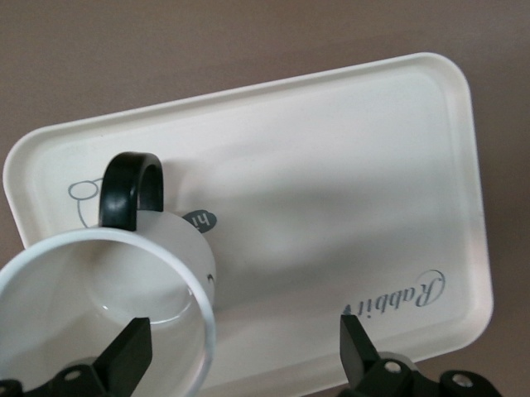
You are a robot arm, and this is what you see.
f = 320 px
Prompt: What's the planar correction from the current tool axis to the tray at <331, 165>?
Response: That's 54 millimeters to the right and 82 millimeters up.

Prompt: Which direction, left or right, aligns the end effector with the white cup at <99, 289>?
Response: That's left.

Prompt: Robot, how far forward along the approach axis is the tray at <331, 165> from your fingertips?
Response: Around 66 millimeters to go.

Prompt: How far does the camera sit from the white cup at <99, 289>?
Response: 215 millimeters or so.

